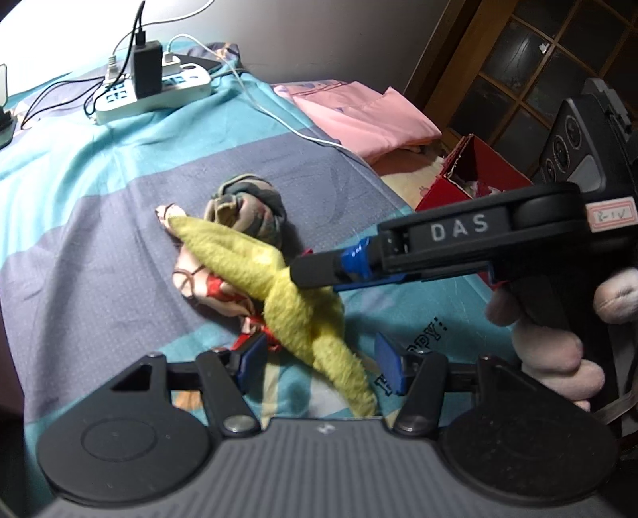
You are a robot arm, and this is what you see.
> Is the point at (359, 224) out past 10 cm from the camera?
Yes
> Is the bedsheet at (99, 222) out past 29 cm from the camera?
No
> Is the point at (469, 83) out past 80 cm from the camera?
Yes
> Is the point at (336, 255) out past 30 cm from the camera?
No
